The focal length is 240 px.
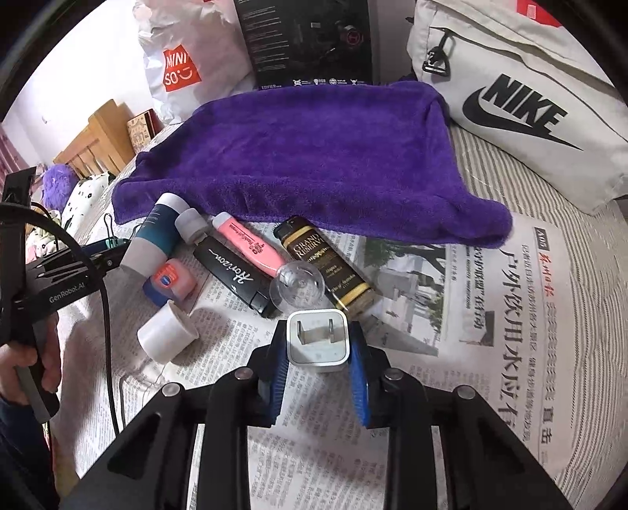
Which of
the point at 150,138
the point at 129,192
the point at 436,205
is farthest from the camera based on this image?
the point at 150,138

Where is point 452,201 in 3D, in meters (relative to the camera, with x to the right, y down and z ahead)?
(0.075, -0.037, 0.118)

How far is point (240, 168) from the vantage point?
0.725 ft

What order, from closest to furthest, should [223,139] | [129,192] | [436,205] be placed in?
[436,205] → [129,192] → [223,139]

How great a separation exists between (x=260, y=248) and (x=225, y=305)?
0.144ft

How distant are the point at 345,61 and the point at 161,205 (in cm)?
33.2

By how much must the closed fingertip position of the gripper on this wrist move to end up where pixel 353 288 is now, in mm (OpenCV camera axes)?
(18, -25, 5)

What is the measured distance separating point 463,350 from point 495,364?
2.4cm

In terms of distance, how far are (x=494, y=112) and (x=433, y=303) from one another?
0.746 feet

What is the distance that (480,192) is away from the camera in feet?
0.561

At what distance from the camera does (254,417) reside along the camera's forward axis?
0.061 meters

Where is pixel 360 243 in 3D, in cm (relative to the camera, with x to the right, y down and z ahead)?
(2.8, -1.6, 15.9)

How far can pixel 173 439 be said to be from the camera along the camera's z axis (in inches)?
1.70

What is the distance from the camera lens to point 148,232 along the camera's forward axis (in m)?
0.156

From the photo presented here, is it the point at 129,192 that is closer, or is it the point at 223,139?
the point at 129,192

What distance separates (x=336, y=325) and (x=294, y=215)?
0.295 ft

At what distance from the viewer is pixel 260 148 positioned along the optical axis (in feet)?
0.773

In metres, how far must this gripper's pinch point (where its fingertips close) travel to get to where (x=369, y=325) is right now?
0.027

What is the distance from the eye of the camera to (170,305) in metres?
0.125

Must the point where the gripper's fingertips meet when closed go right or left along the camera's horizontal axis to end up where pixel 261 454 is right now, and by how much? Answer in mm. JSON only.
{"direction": "left", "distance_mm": 31}

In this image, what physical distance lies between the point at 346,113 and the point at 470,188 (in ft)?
0.573

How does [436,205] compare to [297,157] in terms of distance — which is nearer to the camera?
[436,205]

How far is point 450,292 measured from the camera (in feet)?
0.434

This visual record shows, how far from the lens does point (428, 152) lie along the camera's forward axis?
0.591 feet

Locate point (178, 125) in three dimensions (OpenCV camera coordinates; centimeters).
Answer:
(-28.9, -29.1, 36.9)

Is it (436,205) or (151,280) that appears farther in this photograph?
(151,280)

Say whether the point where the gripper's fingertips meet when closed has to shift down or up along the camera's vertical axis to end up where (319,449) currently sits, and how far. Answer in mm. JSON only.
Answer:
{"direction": "down", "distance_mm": 55}
